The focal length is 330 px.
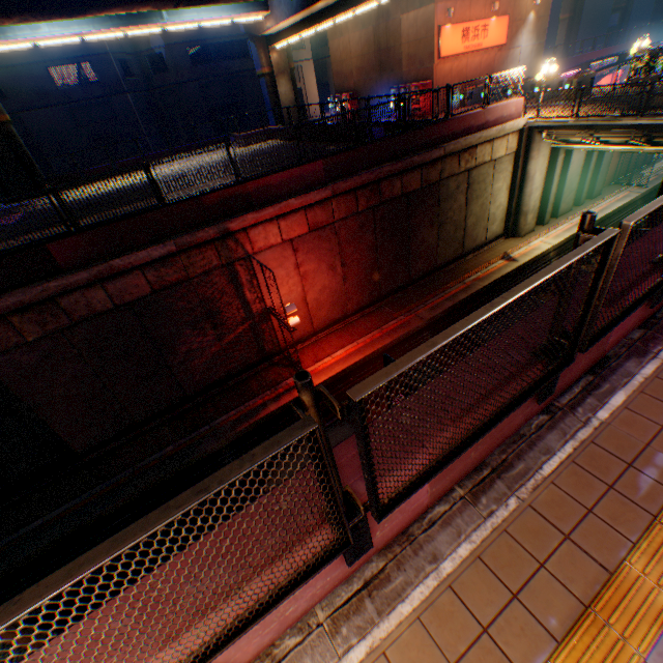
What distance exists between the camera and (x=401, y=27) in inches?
889

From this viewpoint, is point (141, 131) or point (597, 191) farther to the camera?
point (141, 131)

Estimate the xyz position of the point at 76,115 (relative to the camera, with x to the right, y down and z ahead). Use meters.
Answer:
(-24.25, -20.51, 31.48)

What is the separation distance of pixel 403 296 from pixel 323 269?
16.6ft

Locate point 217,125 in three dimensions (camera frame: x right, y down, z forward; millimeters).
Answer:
(-14018, -25181, 40594)

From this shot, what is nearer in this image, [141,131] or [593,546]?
[593,546]

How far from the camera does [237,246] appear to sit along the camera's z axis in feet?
38.5

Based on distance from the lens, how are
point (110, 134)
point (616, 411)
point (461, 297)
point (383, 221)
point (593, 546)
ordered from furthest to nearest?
point (110, 134), point (461, 297), point (383, 221), point (616, 411), point (593, 546)

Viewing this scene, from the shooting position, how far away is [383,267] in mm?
16125

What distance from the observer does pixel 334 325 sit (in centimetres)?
1590

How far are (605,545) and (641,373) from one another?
7.50ft

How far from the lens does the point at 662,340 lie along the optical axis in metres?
4.27

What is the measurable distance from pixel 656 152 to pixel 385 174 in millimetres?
13103

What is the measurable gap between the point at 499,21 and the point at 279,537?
109 feet

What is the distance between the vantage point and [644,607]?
7.79ft

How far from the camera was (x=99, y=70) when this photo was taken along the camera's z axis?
3086 cm

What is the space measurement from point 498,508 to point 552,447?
3.03 feet

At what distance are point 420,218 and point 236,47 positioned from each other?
35.6 metres

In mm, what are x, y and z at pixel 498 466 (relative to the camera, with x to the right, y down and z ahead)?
(1669, 1348, 3307)

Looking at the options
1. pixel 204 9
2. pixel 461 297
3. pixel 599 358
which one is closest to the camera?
pixel 599 358

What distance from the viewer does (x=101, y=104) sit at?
3206cm

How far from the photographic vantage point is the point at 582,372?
4.02 m

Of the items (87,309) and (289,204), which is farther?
(289,204)
